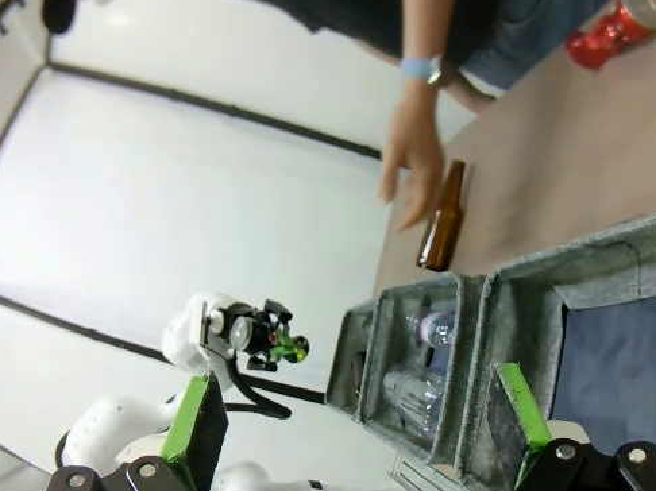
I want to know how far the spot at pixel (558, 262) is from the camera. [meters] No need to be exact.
It's 0.39 m away.
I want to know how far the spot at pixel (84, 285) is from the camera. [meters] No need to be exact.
It's 1.48 m away.
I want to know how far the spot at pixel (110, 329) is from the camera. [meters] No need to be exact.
It's 1.46 m away.
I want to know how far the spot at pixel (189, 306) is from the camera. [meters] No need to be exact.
It's 0.90 m away.
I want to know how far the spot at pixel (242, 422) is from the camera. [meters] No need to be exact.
It's 1.47 m away.
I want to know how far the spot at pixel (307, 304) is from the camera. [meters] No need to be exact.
It's 1.59 m away.
